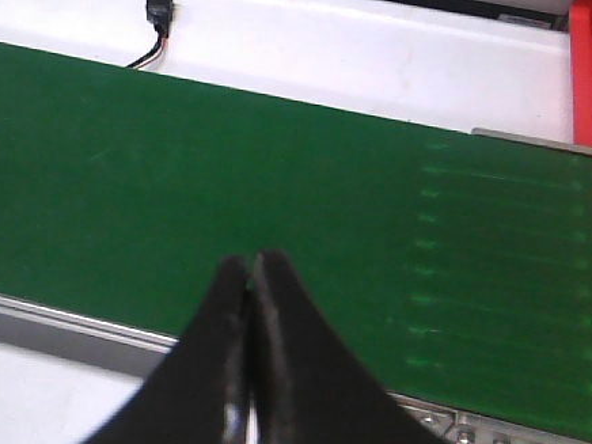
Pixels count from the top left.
**Question:** Say how far the tool tip is from the green conveyor belt at (59, 181).
**Answer:** 250 millimetres

